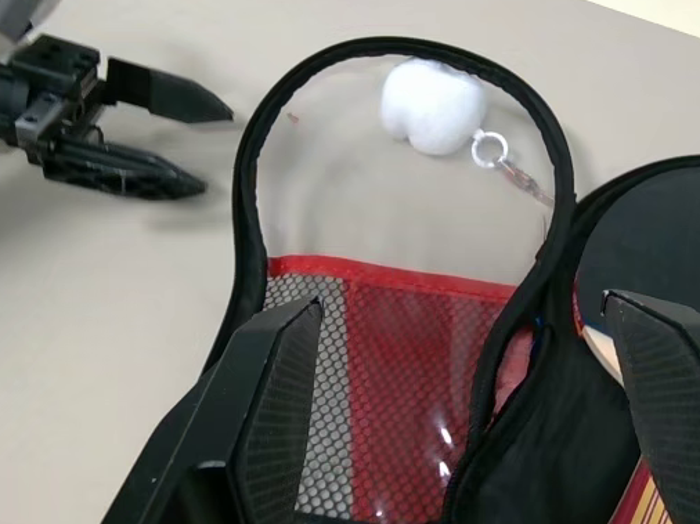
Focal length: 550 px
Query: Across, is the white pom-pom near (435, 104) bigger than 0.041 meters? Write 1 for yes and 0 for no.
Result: 1
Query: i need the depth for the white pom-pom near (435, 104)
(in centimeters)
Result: 30.6 centimeters
